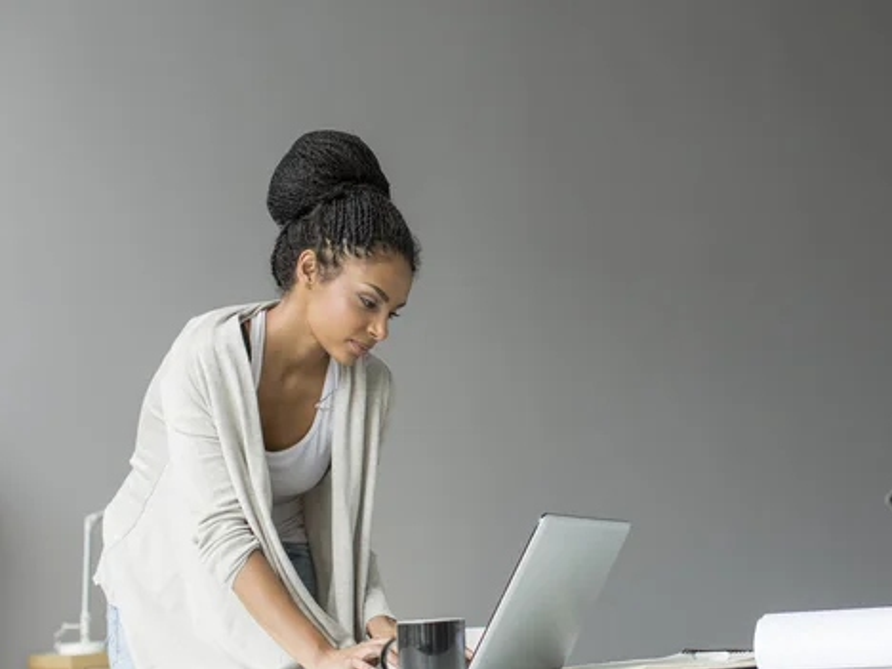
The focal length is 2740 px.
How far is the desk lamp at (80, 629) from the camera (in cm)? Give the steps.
Endpoints: (86, 515), (87, 654)
Physical size: about 38.7 cm
Size in pixels = sqrt((87 - 86)^2 + (654 - 515)^2) = 139 px
Distance from the camera = focal length * physical size / size in pixels = 2740 * 38.7 / 139 = 762.9 cm
